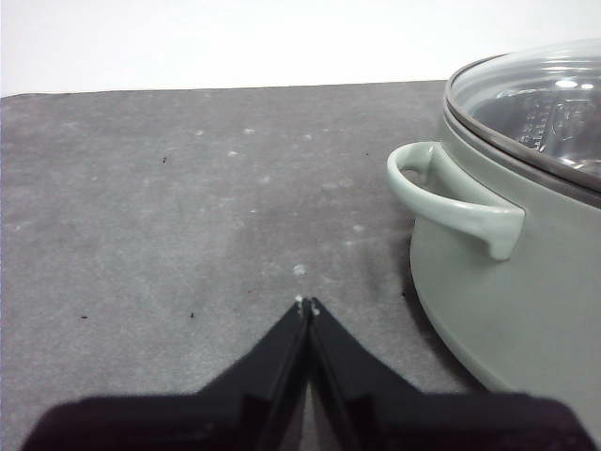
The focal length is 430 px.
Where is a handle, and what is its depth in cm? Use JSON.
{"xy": [495, 220], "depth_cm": 16.7}
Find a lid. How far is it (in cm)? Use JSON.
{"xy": [531, 102], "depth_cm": 28.8}
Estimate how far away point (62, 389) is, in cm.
24.4
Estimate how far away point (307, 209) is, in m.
0.396
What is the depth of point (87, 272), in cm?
32.8
